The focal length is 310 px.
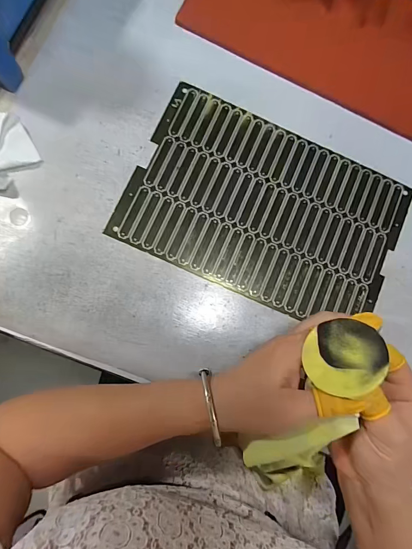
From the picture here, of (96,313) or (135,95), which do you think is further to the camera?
(135,95)

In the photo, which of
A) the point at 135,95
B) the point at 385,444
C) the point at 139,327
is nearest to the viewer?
the point at 385,444

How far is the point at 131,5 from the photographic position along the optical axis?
37.5cm

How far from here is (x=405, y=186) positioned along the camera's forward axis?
0.35 m

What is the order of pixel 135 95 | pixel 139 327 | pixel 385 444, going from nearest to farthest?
pixel 385 444
pixel 139 327
pixel 135 95

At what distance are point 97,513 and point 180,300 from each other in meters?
0.19

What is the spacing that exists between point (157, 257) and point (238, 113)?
18.7 cm

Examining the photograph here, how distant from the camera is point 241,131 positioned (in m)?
0.35

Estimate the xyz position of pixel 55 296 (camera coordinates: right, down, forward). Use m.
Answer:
(-0.147, 0.022, 0.308)

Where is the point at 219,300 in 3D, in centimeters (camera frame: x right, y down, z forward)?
(1.5, 2.7, 31.8)

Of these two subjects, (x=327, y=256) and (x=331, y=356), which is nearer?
(x=331, y=356)

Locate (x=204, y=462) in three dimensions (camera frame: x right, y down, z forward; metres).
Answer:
(-0.002, 0.201, 0.321)

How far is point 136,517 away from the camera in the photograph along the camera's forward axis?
0.530ft

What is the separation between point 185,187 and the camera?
338mm

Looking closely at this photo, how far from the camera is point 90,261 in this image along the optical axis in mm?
317

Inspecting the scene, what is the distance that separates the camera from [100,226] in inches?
12.77

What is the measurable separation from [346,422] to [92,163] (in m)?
0.33

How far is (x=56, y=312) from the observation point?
1.003 feet

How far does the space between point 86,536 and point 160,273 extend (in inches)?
8.47

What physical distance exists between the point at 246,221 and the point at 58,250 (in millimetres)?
195

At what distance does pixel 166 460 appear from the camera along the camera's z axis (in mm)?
317

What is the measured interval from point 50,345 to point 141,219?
0.15m
